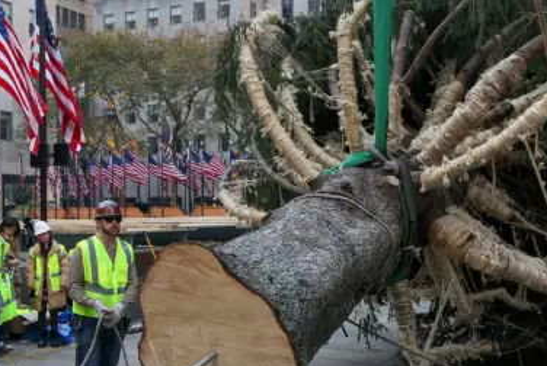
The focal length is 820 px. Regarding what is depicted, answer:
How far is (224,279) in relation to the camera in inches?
130

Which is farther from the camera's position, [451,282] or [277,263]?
[451,282]

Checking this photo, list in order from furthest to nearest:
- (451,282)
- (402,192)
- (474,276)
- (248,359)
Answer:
(474,276)
(451,282)
(402,192)
(248,359)

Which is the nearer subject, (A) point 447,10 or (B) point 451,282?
(B) point 451,282

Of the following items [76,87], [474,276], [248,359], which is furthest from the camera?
[76,87]

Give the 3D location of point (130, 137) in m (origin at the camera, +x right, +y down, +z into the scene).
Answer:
(-7.91, -2.52, 45.96)

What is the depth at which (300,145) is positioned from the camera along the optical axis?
650 cm

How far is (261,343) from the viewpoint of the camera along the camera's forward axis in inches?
130

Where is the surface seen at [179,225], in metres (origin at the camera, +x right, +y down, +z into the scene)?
(-2.41, 1.11, 21.23)

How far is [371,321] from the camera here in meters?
8.91

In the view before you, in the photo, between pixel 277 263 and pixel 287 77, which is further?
pixel 287 77

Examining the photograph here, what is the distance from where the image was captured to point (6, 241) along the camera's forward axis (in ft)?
34.4

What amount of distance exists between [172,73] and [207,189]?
49.4 ft

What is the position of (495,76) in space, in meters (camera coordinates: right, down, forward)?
(1.40, -0.68, 5.23)

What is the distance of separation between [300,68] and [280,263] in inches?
145

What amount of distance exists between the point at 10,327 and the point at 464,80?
7.84 metres

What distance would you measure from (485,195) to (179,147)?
41.1 meters

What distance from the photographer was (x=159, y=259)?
11.3 ft

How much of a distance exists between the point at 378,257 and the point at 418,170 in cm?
96

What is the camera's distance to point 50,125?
46673 millimetres

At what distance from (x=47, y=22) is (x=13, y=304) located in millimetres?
9074

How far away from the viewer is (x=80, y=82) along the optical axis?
4509 centimetres

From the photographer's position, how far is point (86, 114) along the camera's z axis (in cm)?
5004
